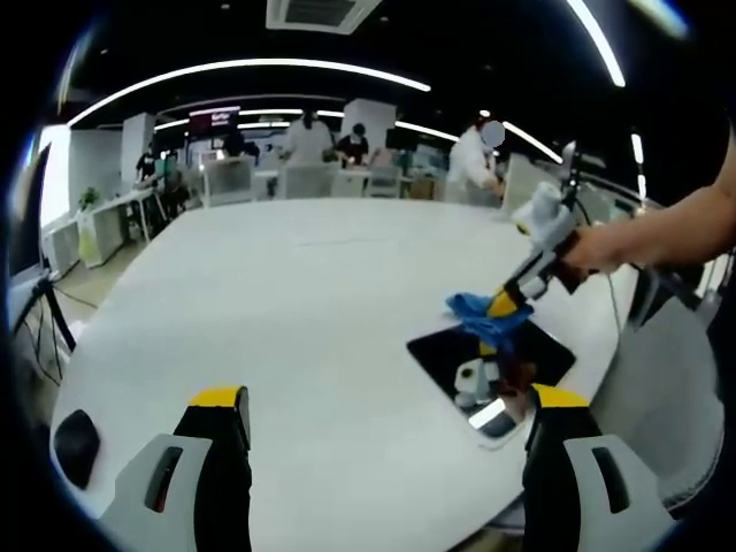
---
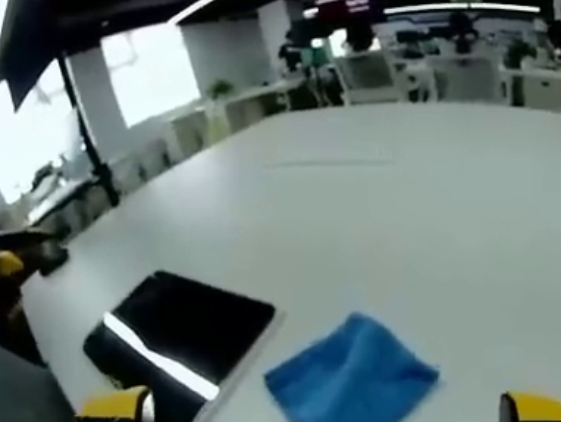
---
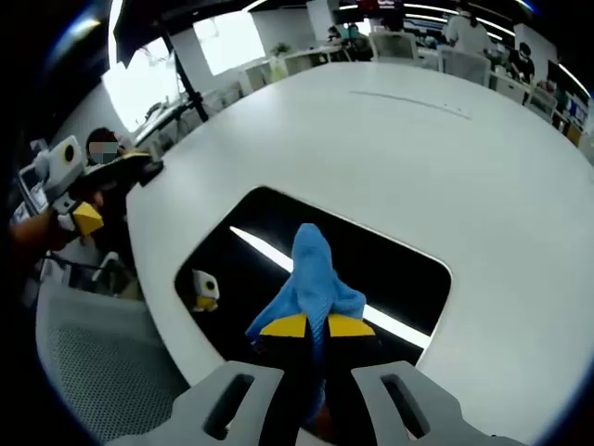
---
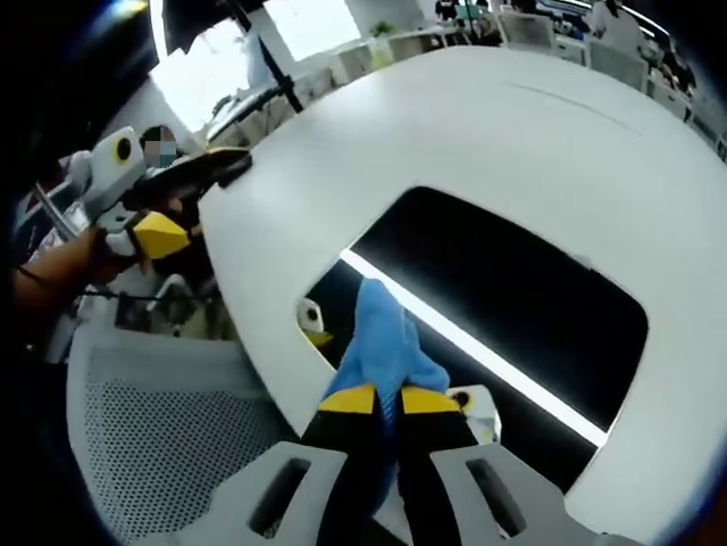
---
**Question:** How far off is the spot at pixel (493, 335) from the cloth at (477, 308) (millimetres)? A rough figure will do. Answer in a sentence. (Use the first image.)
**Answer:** That's roughly 46 mm.

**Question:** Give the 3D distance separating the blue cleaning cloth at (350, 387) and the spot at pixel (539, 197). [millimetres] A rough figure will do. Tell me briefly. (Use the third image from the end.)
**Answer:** 372 mm or so.

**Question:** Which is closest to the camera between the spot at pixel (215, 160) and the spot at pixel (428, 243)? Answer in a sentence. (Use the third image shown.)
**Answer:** It looks like the spot at pixel (428, 243) is nearer.

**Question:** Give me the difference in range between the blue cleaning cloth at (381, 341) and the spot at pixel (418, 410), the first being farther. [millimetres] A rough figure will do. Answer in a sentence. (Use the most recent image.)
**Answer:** The blue cleaning cloth at (381, 341) sits 31 mm further back.

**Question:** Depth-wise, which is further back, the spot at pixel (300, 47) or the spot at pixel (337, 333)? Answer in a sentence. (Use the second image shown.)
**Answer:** My answer is the spot at pixel (300, 47).

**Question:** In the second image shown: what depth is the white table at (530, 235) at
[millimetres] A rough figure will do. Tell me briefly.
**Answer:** 263 mm from the camera.

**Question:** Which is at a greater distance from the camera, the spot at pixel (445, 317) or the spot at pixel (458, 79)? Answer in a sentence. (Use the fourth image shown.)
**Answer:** My answer is the spot at pixel (458, 79).

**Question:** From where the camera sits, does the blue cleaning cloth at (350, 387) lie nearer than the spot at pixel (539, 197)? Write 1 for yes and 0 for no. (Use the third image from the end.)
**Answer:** 1

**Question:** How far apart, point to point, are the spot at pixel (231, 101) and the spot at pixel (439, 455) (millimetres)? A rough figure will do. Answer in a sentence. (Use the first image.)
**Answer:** My estimate is 4280 mm.

